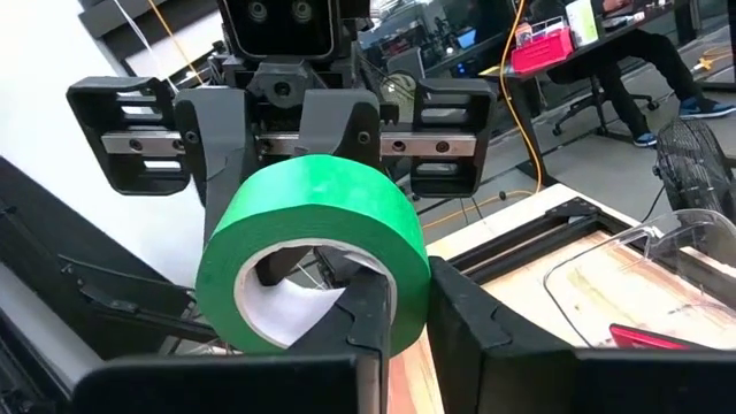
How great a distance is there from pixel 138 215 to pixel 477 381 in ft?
11.442

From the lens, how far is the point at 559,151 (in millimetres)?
2794

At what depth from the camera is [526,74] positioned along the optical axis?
2035 millimetres

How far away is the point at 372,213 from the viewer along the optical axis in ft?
0.292

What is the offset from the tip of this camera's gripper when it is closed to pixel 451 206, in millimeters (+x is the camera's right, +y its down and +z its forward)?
(540, -22, 2643)

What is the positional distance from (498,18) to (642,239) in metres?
3.292

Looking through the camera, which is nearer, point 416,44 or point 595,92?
point 595,92

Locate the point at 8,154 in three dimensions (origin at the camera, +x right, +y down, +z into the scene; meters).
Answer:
(-2.426, -0.344, 2.451)

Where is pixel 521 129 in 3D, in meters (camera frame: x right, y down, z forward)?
(0.910, -0.486, 2.343)

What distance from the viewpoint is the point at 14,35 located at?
254.8cm

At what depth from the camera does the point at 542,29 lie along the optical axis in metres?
2.035

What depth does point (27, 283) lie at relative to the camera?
0.472 m

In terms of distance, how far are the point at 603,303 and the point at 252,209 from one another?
473 mm

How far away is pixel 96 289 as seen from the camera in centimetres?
51.8

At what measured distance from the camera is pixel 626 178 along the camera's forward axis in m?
2.103

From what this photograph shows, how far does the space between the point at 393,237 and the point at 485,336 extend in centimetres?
3.4

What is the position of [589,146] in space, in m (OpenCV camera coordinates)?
(1.518, -0.430, 2.655)

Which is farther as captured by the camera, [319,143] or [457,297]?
[319,143]

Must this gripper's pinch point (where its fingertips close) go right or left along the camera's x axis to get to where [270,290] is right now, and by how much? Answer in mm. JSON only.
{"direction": "left", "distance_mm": 43}

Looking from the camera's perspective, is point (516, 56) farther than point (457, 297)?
Yes

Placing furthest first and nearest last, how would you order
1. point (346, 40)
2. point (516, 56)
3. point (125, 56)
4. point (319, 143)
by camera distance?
point (125, 56) > point (516, 56) > point (346, 40) > point (319, 143)

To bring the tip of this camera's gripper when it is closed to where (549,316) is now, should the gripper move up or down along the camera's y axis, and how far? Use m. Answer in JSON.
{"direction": "down", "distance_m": 0.116}

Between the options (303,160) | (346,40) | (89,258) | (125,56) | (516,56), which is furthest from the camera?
(125,56)

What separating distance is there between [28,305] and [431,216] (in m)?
2.433

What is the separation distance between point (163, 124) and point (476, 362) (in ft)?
0.575

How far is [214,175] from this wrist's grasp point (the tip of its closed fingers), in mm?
79

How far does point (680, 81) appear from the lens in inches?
91.79
